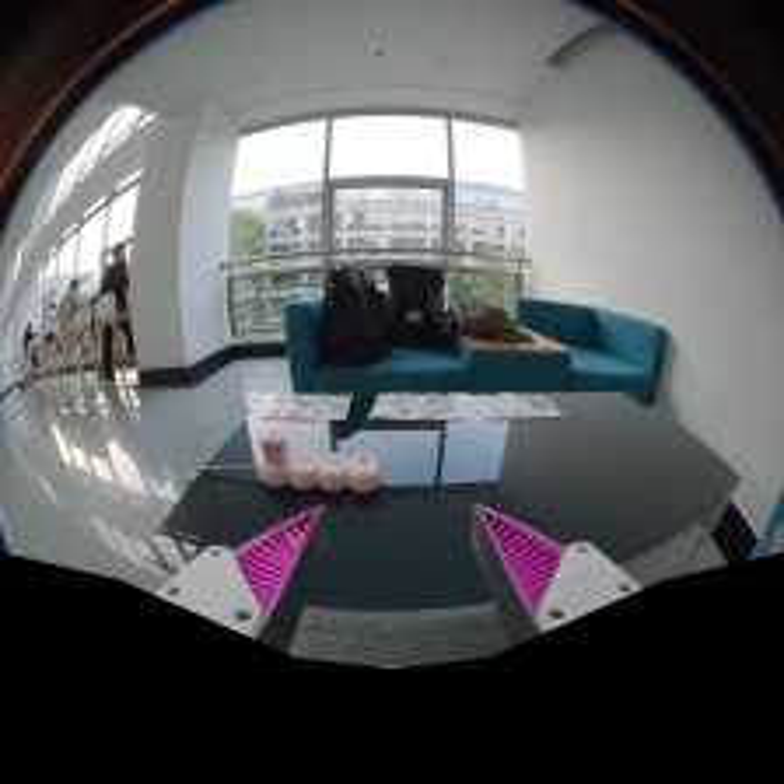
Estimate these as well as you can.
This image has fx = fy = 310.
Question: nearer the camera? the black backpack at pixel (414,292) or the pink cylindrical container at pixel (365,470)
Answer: The pink cylindrical container

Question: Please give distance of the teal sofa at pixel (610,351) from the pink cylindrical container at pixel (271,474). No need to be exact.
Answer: Around 1829 millimetres

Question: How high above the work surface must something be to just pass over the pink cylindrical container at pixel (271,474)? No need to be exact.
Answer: Around 35 millimetres

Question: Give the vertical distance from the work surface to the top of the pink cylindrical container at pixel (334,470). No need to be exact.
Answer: Around 36 millimetres

